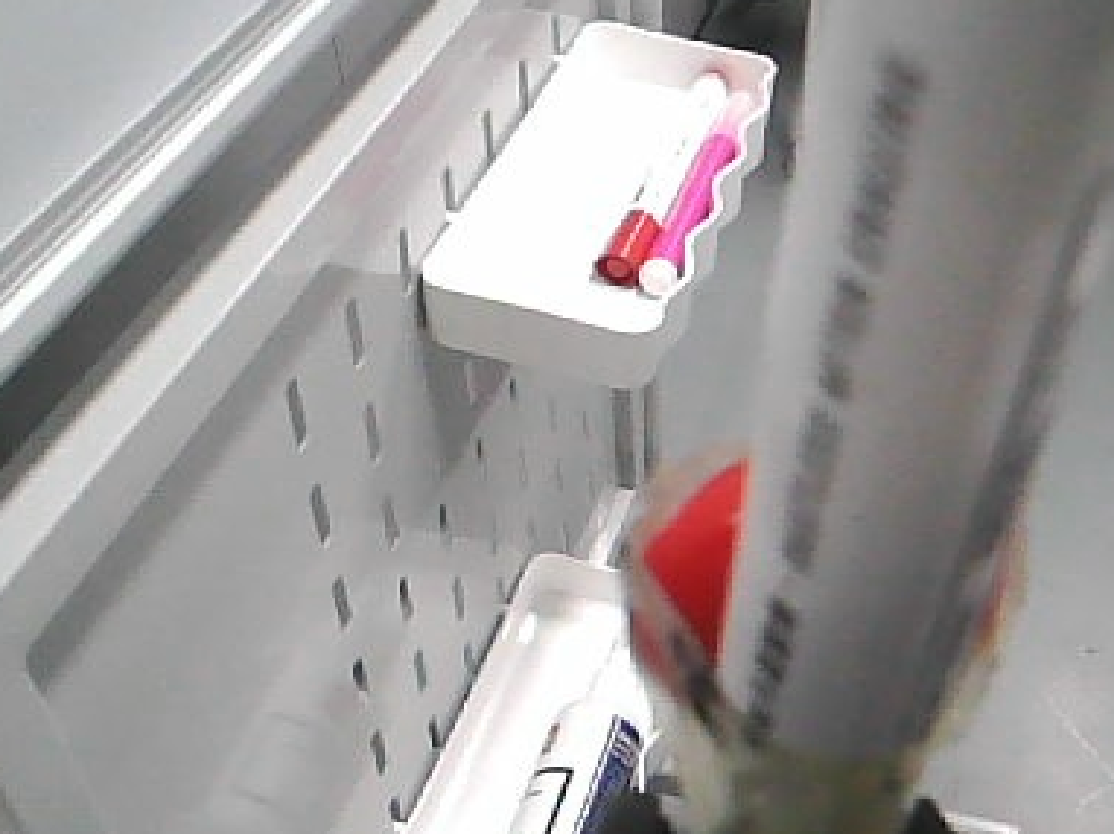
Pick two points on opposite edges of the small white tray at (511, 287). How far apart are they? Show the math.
Physical span ~ 9.1 cm
Edge pixels: (501, 154), (716, 251)
Apparent span = sqrt((716 - 501)**2 + (251 - 154)**2) = 236 px
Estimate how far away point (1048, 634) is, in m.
1.287
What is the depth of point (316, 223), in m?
0.387
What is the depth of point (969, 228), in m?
0.057
